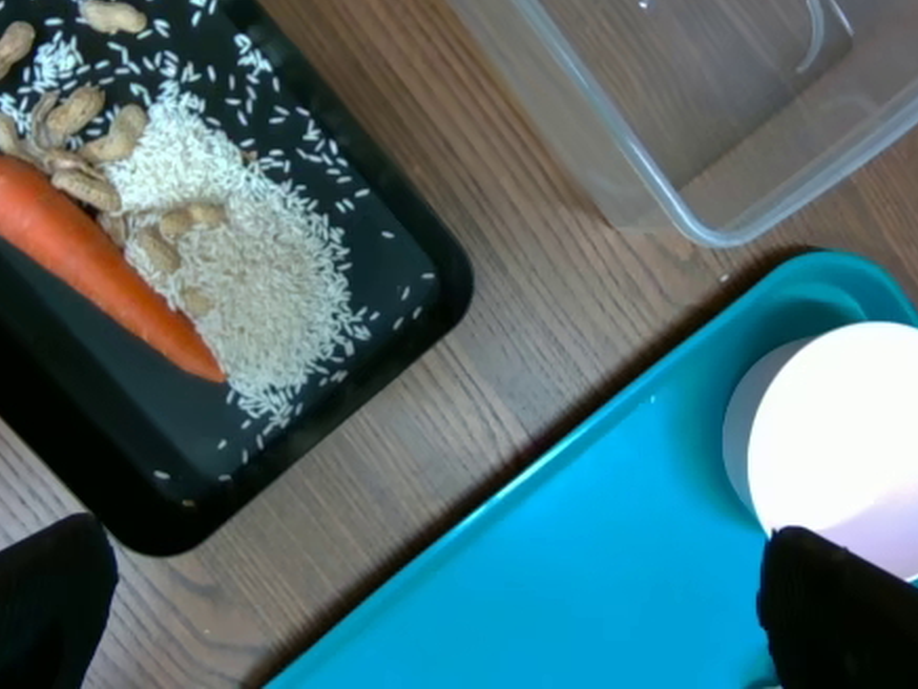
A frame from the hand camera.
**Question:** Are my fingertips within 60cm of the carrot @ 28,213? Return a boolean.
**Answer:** True

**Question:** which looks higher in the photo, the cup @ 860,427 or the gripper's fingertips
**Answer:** The cup @ 860,427

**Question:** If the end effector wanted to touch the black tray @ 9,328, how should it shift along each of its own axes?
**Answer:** Left by 19.3cm, down by 6.8cm and forward by 19.8cm

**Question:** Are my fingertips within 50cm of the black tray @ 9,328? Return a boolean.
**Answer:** True

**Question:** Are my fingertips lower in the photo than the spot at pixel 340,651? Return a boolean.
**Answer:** False

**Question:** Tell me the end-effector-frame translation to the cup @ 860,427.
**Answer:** Right by 20.7cm, down by 12.5cm and forward by 20.4cm

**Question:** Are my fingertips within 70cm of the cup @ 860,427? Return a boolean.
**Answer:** True

